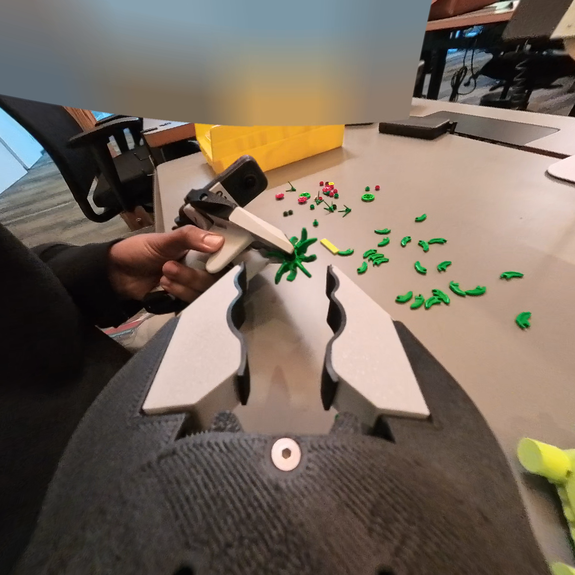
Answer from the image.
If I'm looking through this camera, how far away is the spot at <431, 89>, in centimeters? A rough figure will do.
Roughly 198 cm.
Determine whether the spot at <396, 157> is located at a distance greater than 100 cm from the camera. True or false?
False.
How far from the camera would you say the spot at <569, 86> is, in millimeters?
Roughly 2419 mm.
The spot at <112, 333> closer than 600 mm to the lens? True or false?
True.
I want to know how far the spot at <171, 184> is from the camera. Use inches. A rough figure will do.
Roughly 21 in.
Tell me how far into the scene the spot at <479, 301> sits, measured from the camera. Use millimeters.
Roughly 218 mm.
